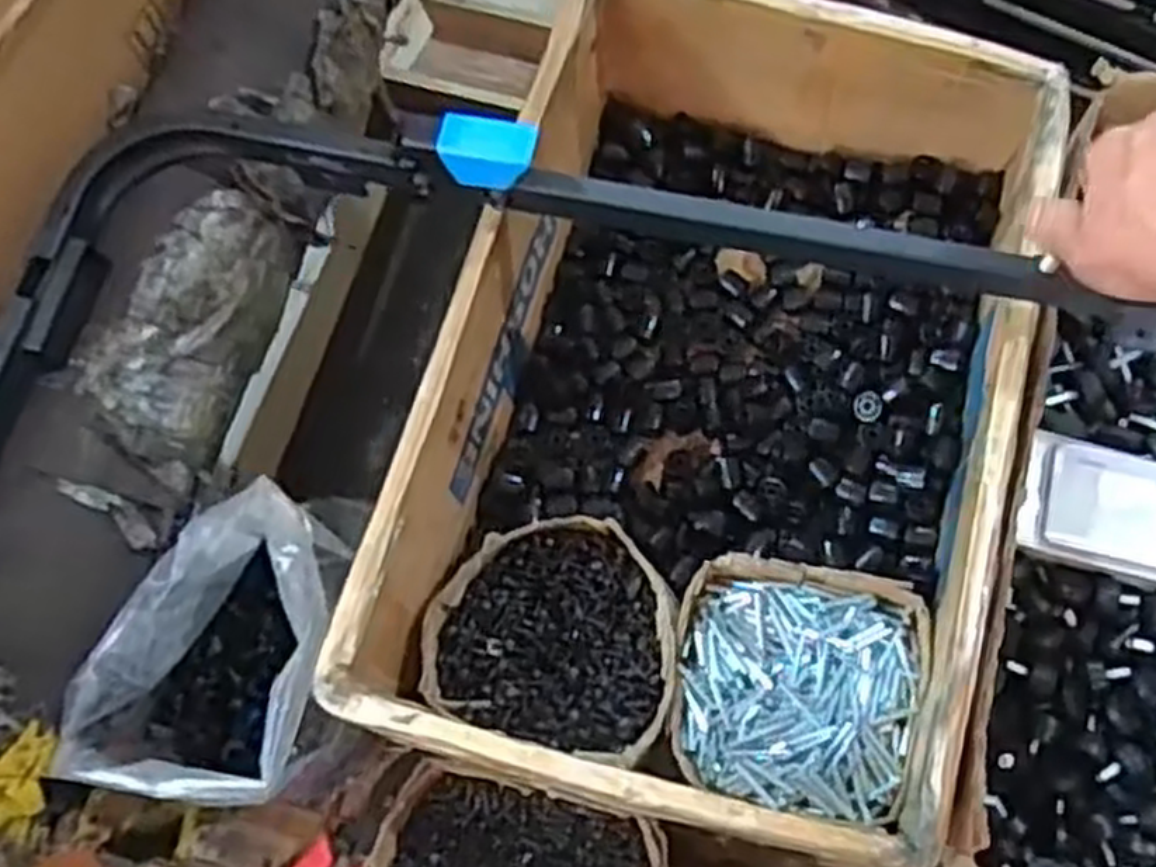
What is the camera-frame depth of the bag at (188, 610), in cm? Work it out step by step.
Edge pixels: (264, 478), (200, 807)
Real size across the view ≈ 20.7 cm
Size in pixels = √((264 - 200)² + (807 - 478)²) = 335 px
Focal length ≈ 1070 px
Depth = focal length · real size / size in pixels = 1070 · 20.7 / 335 = 66.1 cm
